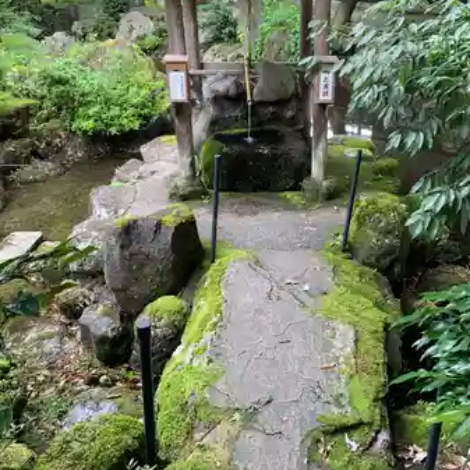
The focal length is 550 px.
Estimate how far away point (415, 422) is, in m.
3.855
